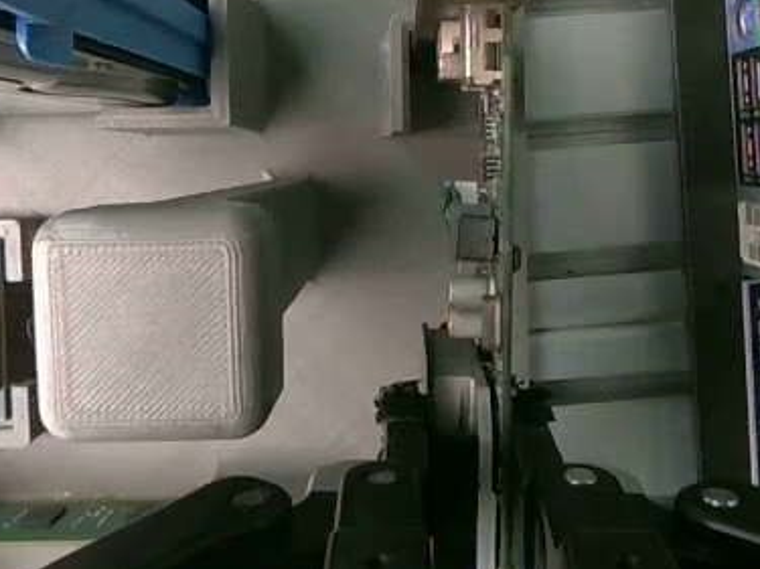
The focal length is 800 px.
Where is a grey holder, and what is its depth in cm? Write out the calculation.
Position in the image: (163, 298)
Edge pixels: (37, 320), (284, 308)
Apparent size = √((284 − 37)² + (320 − 308)²) = 247 px
Real size ≈ 3.0 cm
Depth = focal length × real size ÷ apparent size = 800 × 3.0 ÷ 247 = 9.7 cm
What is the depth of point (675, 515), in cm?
9.9
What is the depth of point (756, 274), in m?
0.218
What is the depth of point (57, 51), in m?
0.115
